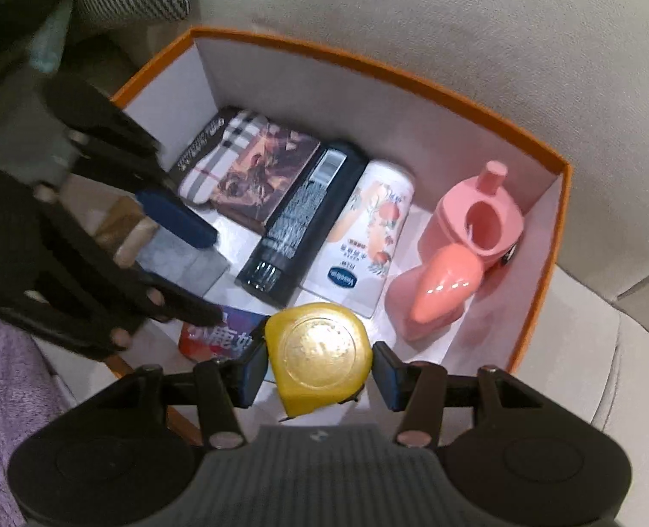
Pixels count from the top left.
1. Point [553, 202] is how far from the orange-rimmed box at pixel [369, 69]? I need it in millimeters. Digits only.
129
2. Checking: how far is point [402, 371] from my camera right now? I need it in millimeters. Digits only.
105
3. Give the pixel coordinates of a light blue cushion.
no light blue cushion visible
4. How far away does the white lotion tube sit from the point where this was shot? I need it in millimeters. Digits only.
236
